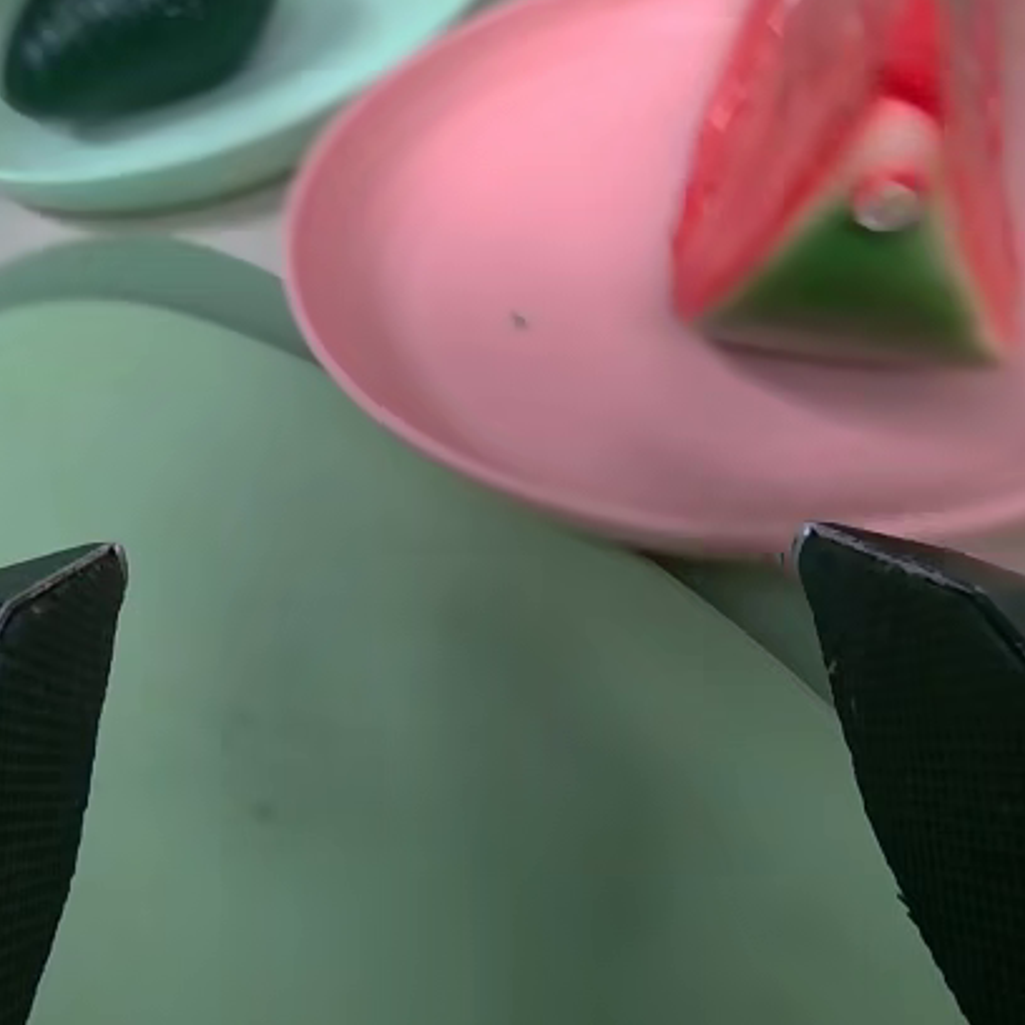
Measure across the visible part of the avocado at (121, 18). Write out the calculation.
Real span ≈ 7.1 cm
Opposite edges: (18, 18), (267, 18)
Span in the image = 267 − 18 = 249 px
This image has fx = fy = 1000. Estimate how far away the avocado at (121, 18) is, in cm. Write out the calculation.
Distance from the camera = focal length × real span ÷ span in the image = 1000 × 7.1 ÷ 249 = 28.5 cm
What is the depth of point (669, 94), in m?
0.245
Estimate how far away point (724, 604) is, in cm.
16.3
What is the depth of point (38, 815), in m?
0.076
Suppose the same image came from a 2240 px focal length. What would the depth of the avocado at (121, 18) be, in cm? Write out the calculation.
Distance from the camera = focal length × real span ÷ span in the image = 2240 × 7.1 ÷ 249 = 63.9 cm
